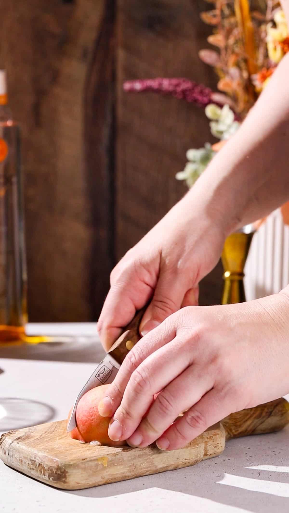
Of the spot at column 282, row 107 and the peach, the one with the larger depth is the spot at column 282, row 107.
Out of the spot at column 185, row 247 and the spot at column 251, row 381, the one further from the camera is the spot at column 185, row 247.
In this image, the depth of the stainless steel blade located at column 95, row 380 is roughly 0.795 metres.
